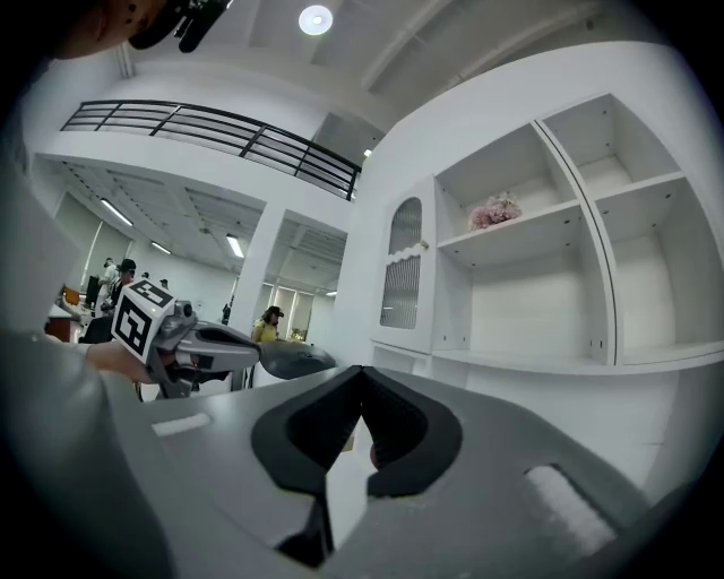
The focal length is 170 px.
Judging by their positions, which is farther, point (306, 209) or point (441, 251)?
point (306, 209)

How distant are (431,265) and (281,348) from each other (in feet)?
3.258

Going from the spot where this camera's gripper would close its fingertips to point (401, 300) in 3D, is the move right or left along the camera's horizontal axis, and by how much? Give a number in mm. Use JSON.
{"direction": "right", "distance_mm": 140}

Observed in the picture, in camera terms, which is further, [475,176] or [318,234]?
[318,234]

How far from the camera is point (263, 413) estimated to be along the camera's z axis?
44 mm

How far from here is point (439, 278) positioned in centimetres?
47.8

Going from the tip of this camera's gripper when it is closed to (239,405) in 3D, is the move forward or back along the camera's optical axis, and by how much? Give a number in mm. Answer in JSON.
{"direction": "back", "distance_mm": 62}

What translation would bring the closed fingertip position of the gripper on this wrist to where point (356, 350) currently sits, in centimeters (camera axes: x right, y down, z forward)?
(-3.3, 39.3, 105.9)

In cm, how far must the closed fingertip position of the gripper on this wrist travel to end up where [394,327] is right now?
48.6

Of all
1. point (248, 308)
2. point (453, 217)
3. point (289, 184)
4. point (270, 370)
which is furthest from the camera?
point (289, 184)

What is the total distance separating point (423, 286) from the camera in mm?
494

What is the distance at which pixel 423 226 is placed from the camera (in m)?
0.548

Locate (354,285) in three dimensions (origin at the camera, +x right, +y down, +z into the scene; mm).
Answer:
(-68, -12, 1449)

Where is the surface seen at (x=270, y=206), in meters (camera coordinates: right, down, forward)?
(-0.930, -0.818, 1.522)

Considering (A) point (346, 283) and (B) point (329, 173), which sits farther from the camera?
(B) point (329, 173)

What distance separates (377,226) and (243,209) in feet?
6.603

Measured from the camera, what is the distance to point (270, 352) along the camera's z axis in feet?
3.038

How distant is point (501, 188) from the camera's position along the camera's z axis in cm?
50.5

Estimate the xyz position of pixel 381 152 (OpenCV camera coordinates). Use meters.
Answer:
(0.227, -1.598, 1.712)

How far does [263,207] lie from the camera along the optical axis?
1.603m

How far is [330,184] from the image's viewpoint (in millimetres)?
2093

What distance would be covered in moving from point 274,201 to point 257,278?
2.661ft

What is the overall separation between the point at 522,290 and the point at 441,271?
0.282 metres

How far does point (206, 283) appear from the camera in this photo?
14.857 ft

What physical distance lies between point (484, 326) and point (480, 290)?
0.439ft

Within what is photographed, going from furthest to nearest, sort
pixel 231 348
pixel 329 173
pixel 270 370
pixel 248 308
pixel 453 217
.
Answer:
pixel 329 173 → pixel 248 308 → pixel 270 370 → pixel 453 217 → pixel 231 348

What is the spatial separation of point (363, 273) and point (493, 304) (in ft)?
3.215
